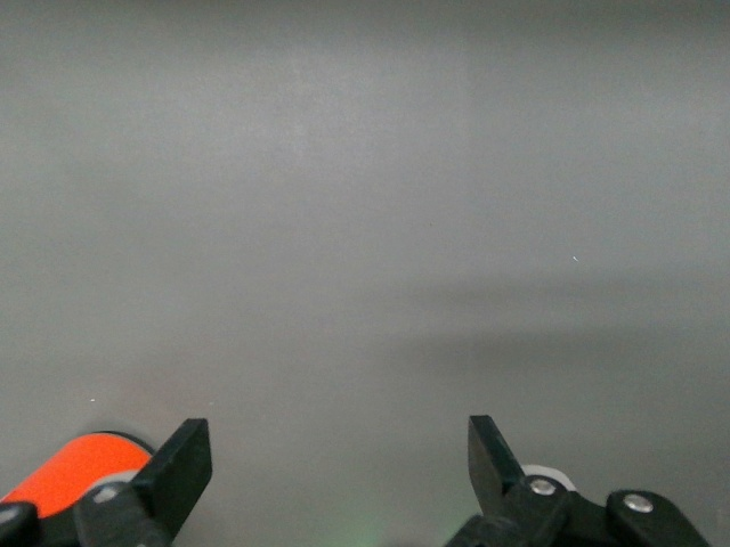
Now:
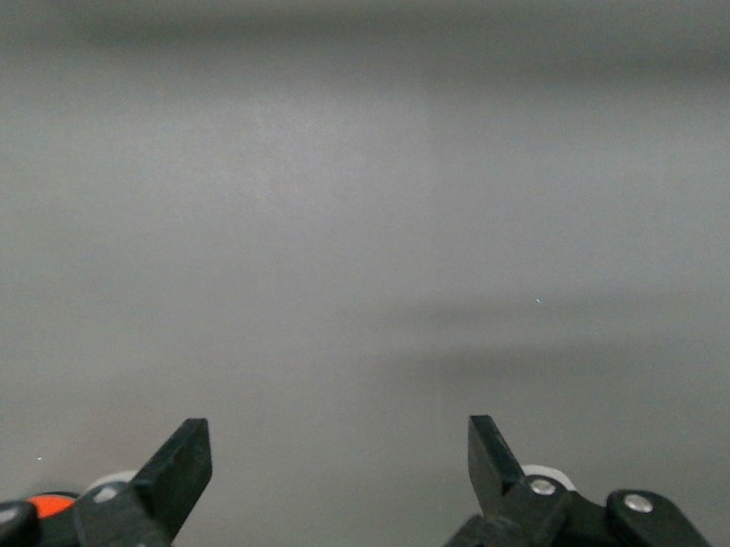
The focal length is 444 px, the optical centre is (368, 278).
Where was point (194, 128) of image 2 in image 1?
[232, 80]
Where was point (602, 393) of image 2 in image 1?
[637, 353]
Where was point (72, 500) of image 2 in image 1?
[123, 439]
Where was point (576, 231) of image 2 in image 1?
[618, 187]
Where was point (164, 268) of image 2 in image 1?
[204, 221]
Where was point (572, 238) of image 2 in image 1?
[613, 194]
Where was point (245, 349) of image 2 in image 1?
[282, 301]
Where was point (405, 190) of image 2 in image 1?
[442, 144]
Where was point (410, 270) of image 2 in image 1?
[445, 225]
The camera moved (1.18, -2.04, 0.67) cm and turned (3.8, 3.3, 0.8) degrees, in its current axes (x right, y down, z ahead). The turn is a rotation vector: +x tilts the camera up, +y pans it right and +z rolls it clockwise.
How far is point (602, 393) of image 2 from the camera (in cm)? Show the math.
Match in image 1: (637, 353)
Lens distortion: small
Corrected for the turn = (637, 353) rotated by (-3.8, -3.3, -0.8) degrees = (608, 377)
Shift in y = 377 - 393 = -16 px
Pixels from centre = 377 - 278 = 99 px
Depth = (focal length * move down - pixels from centre * move ahead) / shift = (444 * (-2.04) - 99 * 0.67) / (-16) = (-905.76 - 66.33) / (-16) = -972.09 / (-16) = 60.8 cm
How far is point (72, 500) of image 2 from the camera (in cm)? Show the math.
Match in image 1: (123, 439)
Lens distortion: small
Corrected for the turn = (123, 439) rotated by (-3.8, -3.3, -0.8) degrees = (84, 483)
Shift in y = 483 - 500 = -17 px
Pixels from centre = 483 - 278 = 205 px
Depth = (focal length * move down - pixels from centre * move ahead) / shift = (444 * (-2.04) - 205 * 0.67) / (-17) = (-905.76 - 137.35) / (-17) = -1043.11 / (-17) = 61.4 cm
